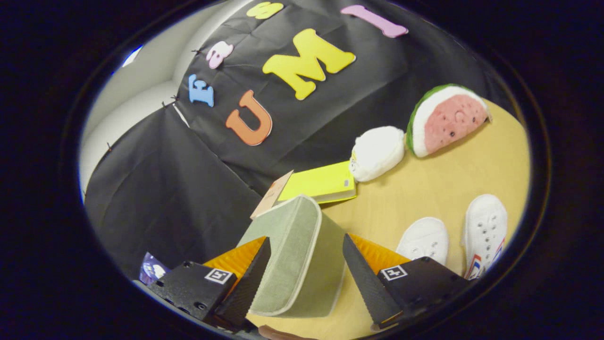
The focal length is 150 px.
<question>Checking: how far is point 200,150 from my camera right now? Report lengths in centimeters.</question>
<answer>92.1 centimeters</answer>
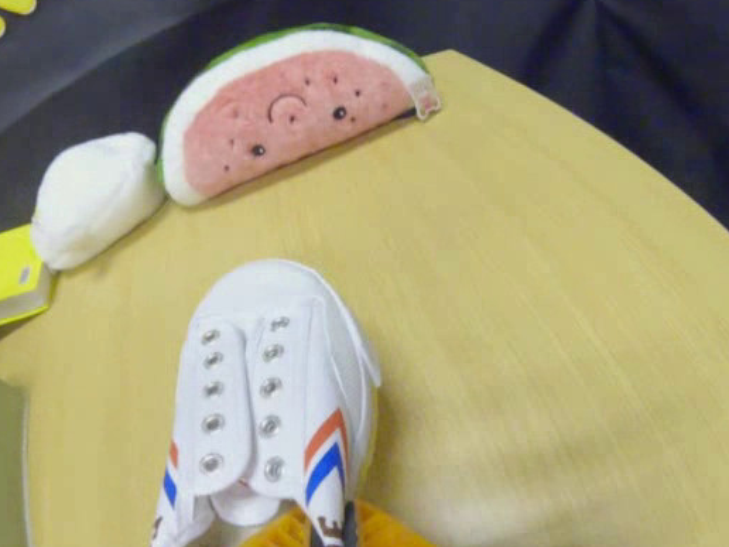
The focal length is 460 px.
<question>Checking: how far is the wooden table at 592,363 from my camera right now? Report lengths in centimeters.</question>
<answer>22.7 centimeters</answer>
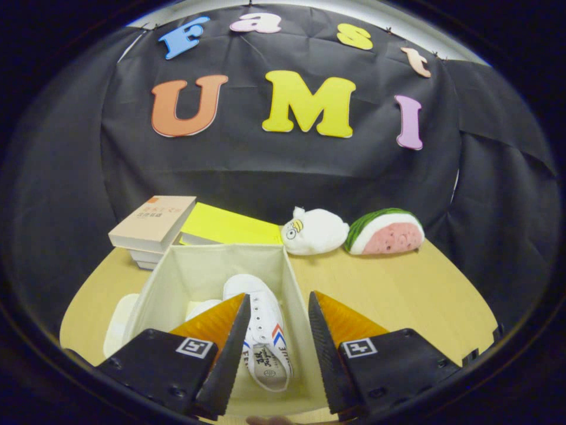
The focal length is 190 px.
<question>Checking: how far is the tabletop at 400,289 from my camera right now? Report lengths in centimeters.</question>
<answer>37.4 centimeters</answer>
